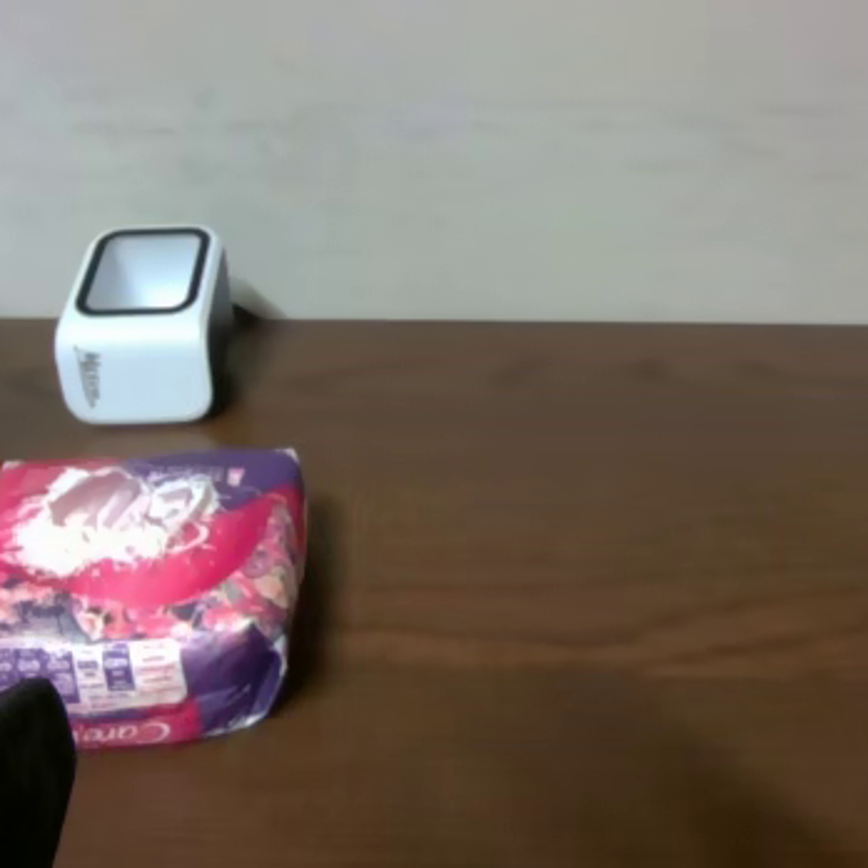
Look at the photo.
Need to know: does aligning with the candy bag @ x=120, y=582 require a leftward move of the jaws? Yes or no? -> Yes.
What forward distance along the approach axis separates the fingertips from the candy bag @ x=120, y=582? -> The along-axis distance from the fingertips to the candy bag @ x=120, y=582 works out to 6.2 in.
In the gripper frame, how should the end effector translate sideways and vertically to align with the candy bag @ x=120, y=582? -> In gripper coordinates, pointing the fingers straight at the candy bag @ x=120, y=582 calls for a shift of 4.6 in left and 3.4 in down.
